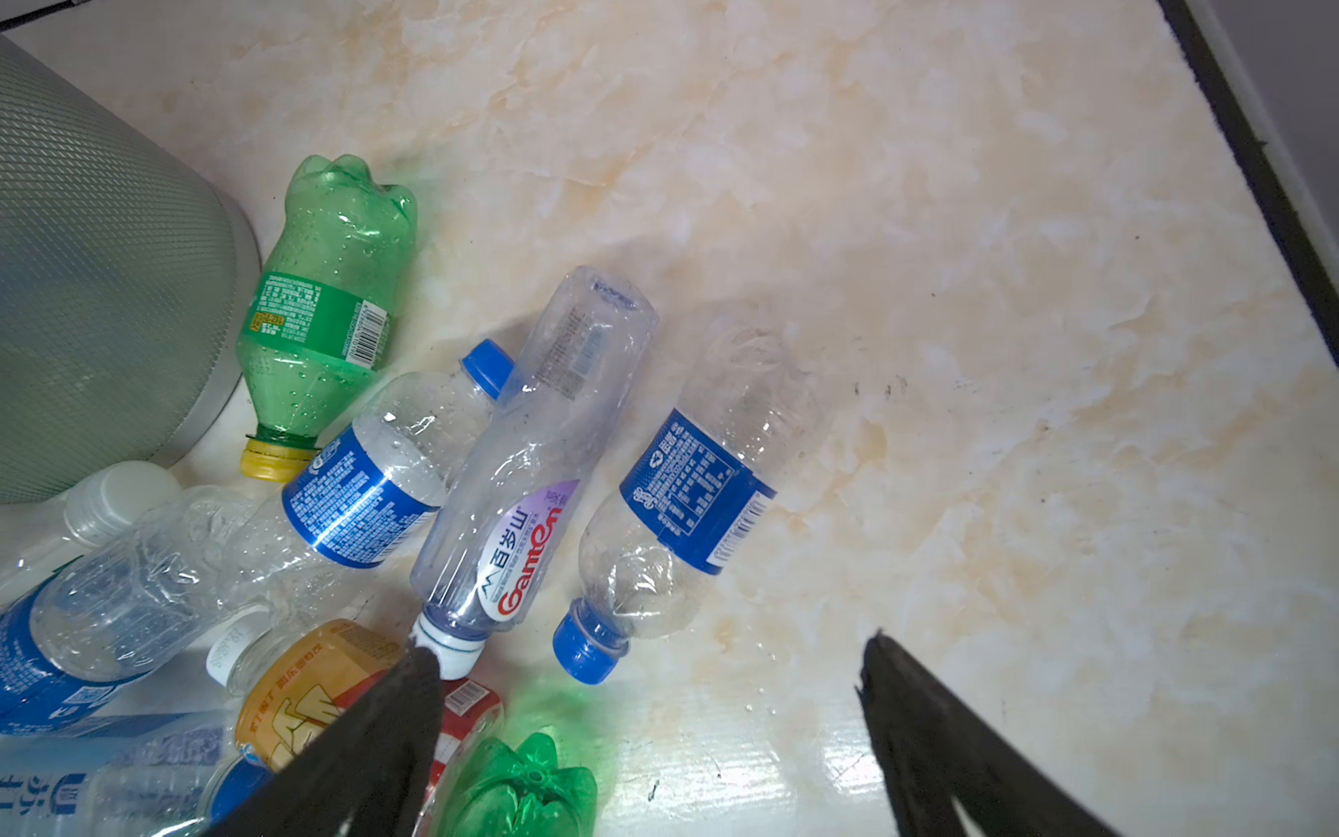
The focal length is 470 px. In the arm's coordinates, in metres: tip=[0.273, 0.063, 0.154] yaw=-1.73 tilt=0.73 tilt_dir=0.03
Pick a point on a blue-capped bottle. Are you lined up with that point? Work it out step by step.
Blue-capped bottle: pixel (667, 530)
Spot straight below the gripper: (686, 594)
Gap right in the image: about -0.007 m
Gap up in the image: about 0.023 m
Image right, in the arm's axes = (cos(yaw), sin(yaw)) = (cos(-1.73), sin(-1.73)) = (-0.159, -0.987)
Image up, in the arm's axes = (-sin(yaw), cos(yaw)) = (0.987, -0.159)
Move = gap right * image right + gap up * image up = -0.007 * (-0.159, -0.987) + 0.023 * (0.987, -0.159) = (0.024, 0.003) m
Goal = tip + move = (0.273, 0.063) + (0.024, 0.003) = (0.297, 0.066) m
Distance to move = sqrt(0.024^2 + 0.003^2) = 0.024 m
Lined up (within 0.02 m)? 0.024 >= 0.02, so no
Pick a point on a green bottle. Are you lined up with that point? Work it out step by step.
Green bottle: pixel (314, 338)
Spot straight below the gripper: (686, 594)
Gap right in the image: about -0.176 m
Gap up in the image: about 0.107 m
Image right, in the arm's axes = (cos(yaw), sin(yaw)) = (cos(-1.73), sin(-1.73)) = (-0.159, -0.987)
Image up, in the arm's axes = (-sin(yaw), cos(yaw)) = (0.987, -0.159)
Move = gap right * image right + gap up * image up = -0.176 * (-0.159, -0.987) + 0.107 * (0.987, -0.159) = (0.134, 0.157) m
Goal = tip + move = (0.273, 0.063) + (0.134, 0.157) = (0.407, 0.220) m
Distance to move = sqrt(0.134^2 + 0.157^2) = 0.206 m
Lined up (within 0.02 m)? 0.206 >= 0.02, so no
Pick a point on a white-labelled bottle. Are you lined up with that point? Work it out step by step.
White-labelled bottle: pixel (495, 536)
Spot straight below the gripper: (686, 594)
Gap right in the image: about -0.079 m
Gap up in the image: about 0.022 m
Image right, in the arm's axes = (cos(yaw), sin(yaw)) = (cos(-1.73), sin(-1.73)) = (-0.159, -0.987)
Image up, in the arm's axes = (-sin(yaw), cos(yaw)) = (0.987, -0.159)
Move = gap right * image right + gap up * image up = -0.079 * (-0.159, -0.987) + 0.022 * (0.987, -0.159) = (0.034, 0.074) m
Goal = tip + move = (0.273, 0.063) + (0.034, 0.074) = (0.307, 0.137) m
Distance to move = sqrt(0.034^2 + 0.074^2) = 0.081 m
Lined up (within 0.02 m)? 0.081 >= 0.02, so no
